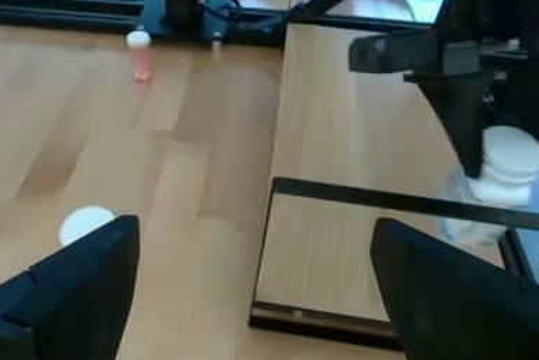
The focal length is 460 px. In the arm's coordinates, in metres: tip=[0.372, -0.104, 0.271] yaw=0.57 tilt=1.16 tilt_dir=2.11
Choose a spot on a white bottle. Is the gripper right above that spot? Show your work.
White bottle: at (514, 158)
Going straight down, the gripper lands: below the image
Error right in the image ≈ 0.181 m
Error up in the image ≈ 0.139 m
Image right, in the arm's axes = (cos(yaw), sin(yaw)) = (cos(0.57), sin(0.57)) = (0.842, 0.540)
Image up, in the arm's axes = (-sin(yaw), cos(yaw)) = (-0.540, 0.842)
Move = error right × image right + error up × image up = 0.181 × (0.842, 0.540) + 0.139 × (-0.540, 0.842) = (0.077, 0.215) m
New position = tip + move = (0.372, -0.104) + (0.077, 0.215) = (0.449, 0.111) m
Distance to move = √(0.077² + 0.215²) = 0.228 m
Lined up (within 0.02 m)? 0.228 ≥ 0.02, so no
